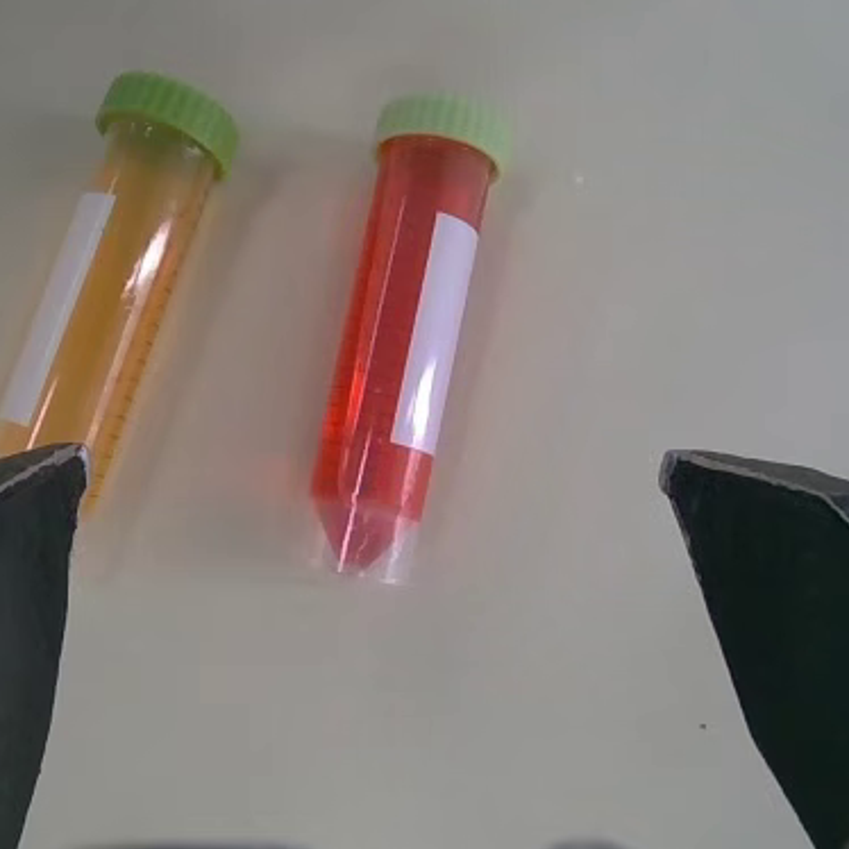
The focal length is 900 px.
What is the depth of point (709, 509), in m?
0.09
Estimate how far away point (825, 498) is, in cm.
7.5
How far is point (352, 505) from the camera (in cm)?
20.5
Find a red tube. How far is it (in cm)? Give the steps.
Location: (409, 287)
Opposite edges: (353, 570), (442, 137)
Size in pixels = sqrt((442 - 353)**2 + (570 - 137)**2) = 442 px
Real size ~ 10.7 cm
Distance from the camera = focal length * real size / size in pixels = 900 * 10.7 / 442 = 21.8 cm
